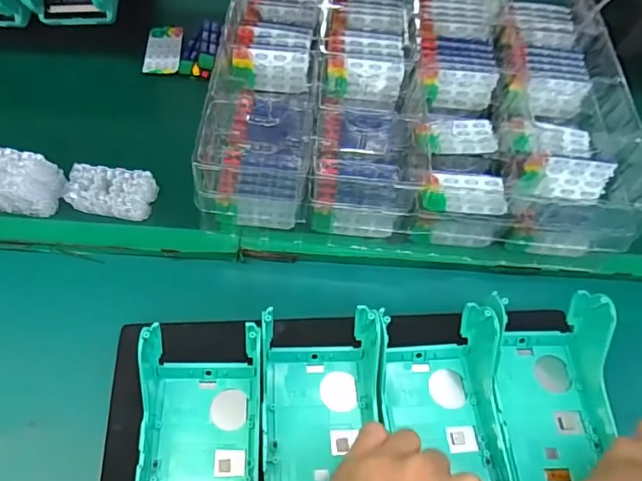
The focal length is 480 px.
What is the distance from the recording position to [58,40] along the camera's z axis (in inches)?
19.74

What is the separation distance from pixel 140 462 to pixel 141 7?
486 mm

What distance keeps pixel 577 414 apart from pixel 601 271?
0.400ft

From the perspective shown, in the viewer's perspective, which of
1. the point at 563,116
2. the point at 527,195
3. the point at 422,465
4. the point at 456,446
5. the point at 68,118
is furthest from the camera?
the point at 68,118

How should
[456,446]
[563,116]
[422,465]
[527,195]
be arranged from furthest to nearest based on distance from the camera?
1. [563,116]
2. [527,195]
3. [456,446]
4. [422,465]

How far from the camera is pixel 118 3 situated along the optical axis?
1.695 ft

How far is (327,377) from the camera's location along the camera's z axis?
348mm

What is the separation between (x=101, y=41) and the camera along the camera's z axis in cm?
52.1

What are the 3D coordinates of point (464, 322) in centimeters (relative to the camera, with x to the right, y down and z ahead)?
(10.2, 5.9, 35.1)

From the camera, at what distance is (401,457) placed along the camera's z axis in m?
0.25

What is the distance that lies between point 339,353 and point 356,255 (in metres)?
0.09

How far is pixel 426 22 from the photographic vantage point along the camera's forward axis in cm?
45.3

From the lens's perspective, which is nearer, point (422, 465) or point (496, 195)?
point (422, 465)

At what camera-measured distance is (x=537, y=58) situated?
445mm

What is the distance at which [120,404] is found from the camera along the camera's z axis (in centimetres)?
33.0

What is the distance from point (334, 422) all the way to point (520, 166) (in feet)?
0.80

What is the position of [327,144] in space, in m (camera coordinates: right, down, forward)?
(0.005, -0.084, 0.418)

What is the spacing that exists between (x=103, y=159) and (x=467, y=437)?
1.589 feet

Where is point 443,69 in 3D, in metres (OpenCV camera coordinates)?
(0.105, -0.148, 0.423)

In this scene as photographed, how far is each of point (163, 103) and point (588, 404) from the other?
519 millimetres

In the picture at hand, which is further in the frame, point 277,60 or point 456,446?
point 277,60

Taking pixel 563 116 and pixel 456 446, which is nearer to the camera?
pixel 456 446

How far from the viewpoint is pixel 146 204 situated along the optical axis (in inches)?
15.33
